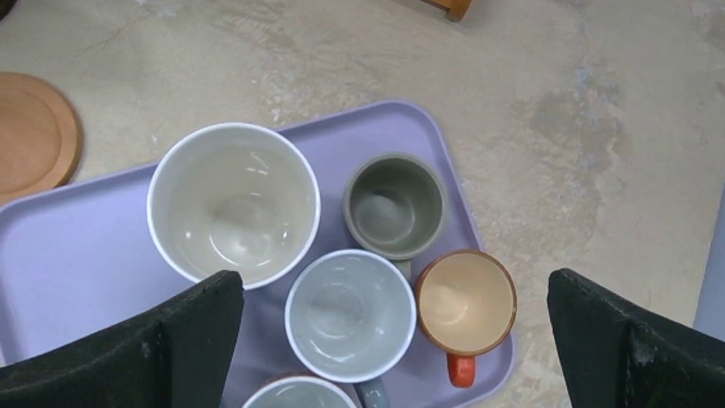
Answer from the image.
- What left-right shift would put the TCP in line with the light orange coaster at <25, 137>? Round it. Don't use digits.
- left twenty-four centimetres
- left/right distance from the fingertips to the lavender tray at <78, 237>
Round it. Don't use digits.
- left twenty centimetres
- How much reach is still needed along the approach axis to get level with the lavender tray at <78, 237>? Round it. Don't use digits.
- twelve centimetres
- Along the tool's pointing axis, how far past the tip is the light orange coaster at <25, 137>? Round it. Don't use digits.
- seventeen centimetres
